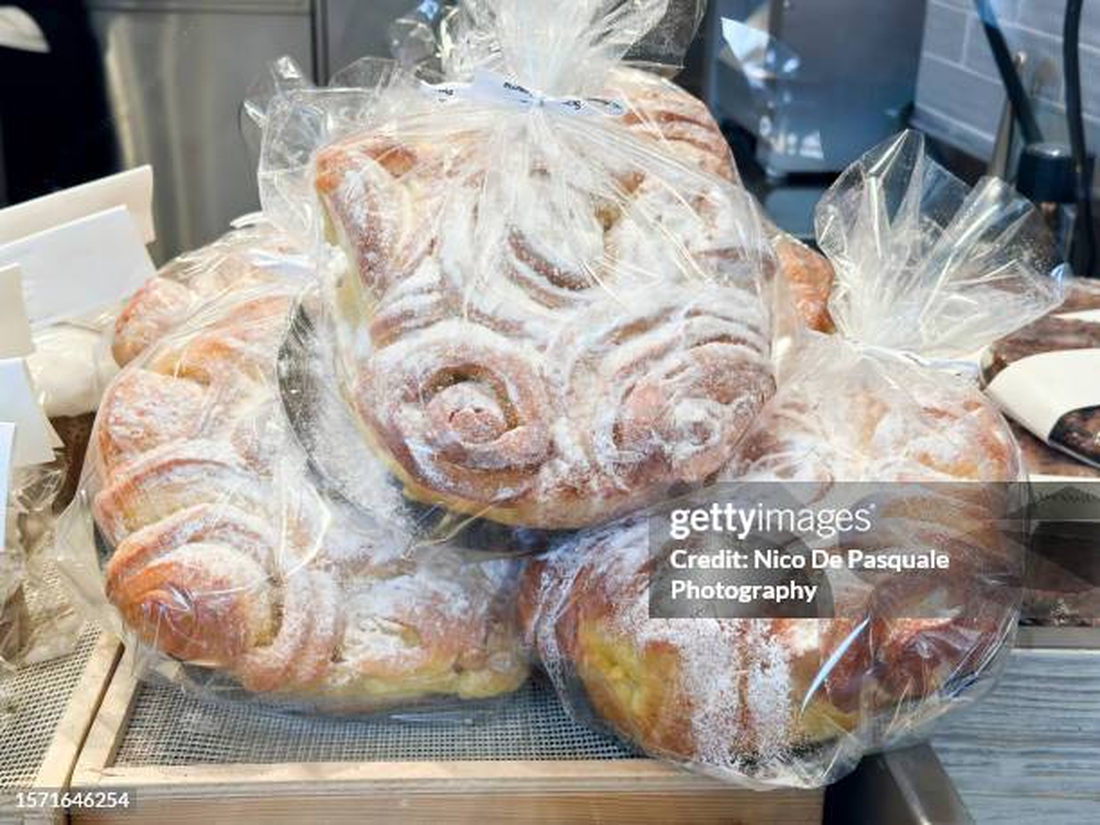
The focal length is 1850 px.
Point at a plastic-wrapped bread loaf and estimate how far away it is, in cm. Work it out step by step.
Position in the image: (824, 457)
Endpoints: (689, 764), (1007, 187)
Size in the image = √((1007 - 689)² + (764 - 187)²) = 659 px
Physical size ≈ 32.3 cm
Distance from the camera = focal length · physical size / size in the image = 1850 · 32.3 / 659 = 90.7 cm
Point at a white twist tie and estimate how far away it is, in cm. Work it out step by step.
Position in the image: (520, 96)
Endpoints: (423, 83), (626, 110)
Size in the image = √((626 - 423)² + (110 - 83)²) = 205 px
Physical size ≈ 10.5 cm
Distance from the camera = focal length · physical size / size in the image = 1850 · 10.5 / 205 = 94.8 cm
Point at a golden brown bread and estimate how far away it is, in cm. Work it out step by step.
Position in the image: (549, 308)
Endpoints: (344, 279), (768, 340)
Size in the image = √((768 - 344)² + (340 - 279)²) = 428 px
Physical size ≈ 20.4 cm
Distance from the camera = focal length · physical size / size in the image = 1850 · 20.4 / 428 = 88.2 cm
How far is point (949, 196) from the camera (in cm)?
109.4
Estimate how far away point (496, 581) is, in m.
0.958
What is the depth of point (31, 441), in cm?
100.5
